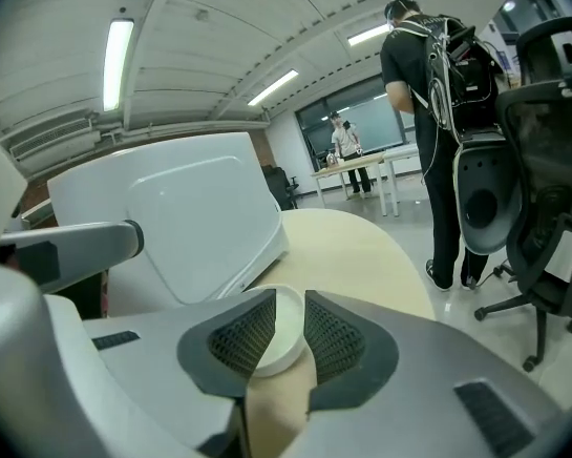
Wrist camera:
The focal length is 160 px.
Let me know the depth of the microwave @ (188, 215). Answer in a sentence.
The image puts the microwave @ (188, 215) at a depth of 18 centimetres.
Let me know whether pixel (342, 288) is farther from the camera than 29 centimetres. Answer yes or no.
No
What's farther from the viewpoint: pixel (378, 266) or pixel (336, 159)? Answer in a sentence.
Comparing pixel (378, 266) with pixel (336, 159), the object at greater depth is pixel (336, 159).
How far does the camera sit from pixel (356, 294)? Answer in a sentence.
In camera coordinates, pixel (356, 294) has a depth of 19 centimetres.
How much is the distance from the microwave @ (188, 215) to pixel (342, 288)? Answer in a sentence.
As the crow flies, the microwave @ (188, 215) to pixel (342, 288) is 22 centimetres.
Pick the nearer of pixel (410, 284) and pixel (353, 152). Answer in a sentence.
Of pixel (410, 284) and pixel (353, 152), the shallower in depth is pixel (410, 284).
